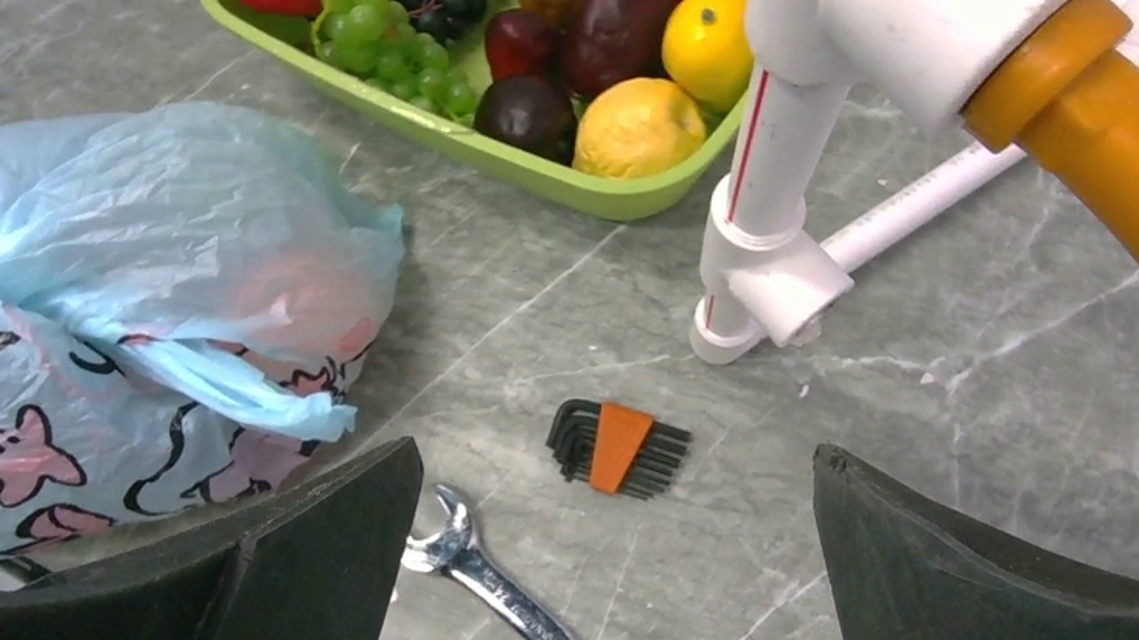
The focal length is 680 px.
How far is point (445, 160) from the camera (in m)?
0.453
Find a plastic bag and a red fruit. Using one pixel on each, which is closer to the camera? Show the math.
Plastic bag: at (170, 226), depth ≈ 29.6 cm
Red fruit: at (521, 38), depth ≈ 42.1 cm
Depths: 29.6 < 42.1
Closer to the camera: plastic bag
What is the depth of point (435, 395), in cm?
40.7
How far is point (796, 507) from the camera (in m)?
0.384
